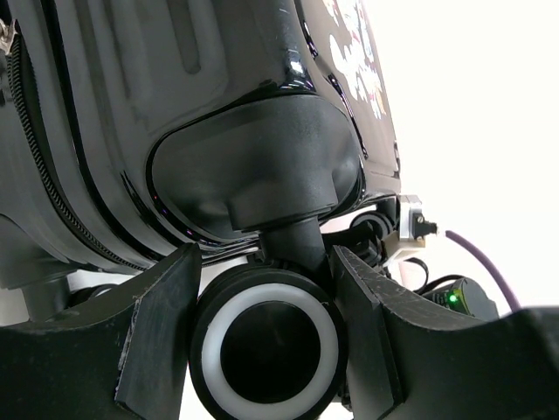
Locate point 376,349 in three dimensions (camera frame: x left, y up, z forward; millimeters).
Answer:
(-25, -37, 90)

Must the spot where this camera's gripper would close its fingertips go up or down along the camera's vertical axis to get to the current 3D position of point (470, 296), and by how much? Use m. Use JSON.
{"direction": "down", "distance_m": 0.068}

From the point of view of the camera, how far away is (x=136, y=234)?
17.2cm

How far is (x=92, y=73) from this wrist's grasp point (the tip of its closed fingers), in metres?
0.112

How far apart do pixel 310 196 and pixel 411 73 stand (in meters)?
0.700

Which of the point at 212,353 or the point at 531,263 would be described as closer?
the point at 212,353

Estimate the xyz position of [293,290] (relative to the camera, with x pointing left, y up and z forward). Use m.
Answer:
(-0.004, -0.027, 0.113)

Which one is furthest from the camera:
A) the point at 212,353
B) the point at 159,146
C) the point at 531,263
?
the point at 531,263

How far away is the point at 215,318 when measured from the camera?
0.109 m

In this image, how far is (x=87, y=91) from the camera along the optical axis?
0.158m

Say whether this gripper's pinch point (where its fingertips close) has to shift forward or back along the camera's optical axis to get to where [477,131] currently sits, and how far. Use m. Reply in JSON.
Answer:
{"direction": "forward", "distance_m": 0.528}

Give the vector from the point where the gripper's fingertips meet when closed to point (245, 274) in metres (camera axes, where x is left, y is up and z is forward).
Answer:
(0.006, -0.005, -0.035)

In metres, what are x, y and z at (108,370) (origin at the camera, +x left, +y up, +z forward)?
(0.036, -0.034, 0.071)

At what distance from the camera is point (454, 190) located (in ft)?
2.327

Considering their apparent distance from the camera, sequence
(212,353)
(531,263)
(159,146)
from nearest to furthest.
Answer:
1. (212,353)
2. (159,146)
3. (531,263)

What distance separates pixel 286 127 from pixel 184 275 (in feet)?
0.216

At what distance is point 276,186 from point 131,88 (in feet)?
0.256

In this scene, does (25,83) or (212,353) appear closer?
(212,353)

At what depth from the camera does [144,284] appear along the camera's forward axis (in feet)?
0.316

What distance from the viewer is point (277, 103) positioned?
0.124m

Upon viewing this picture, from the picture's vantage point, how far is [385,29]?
724 millimetres

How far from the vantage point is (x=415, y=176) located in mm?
736

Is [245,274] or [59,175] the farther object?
[59,175]

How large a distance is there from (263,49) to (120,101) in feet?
0.230

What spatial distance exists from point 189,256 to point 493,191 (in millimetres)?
721

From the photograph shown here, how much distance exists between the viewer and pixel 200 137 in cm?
13.4

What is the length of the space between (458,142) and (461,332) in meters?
0.746
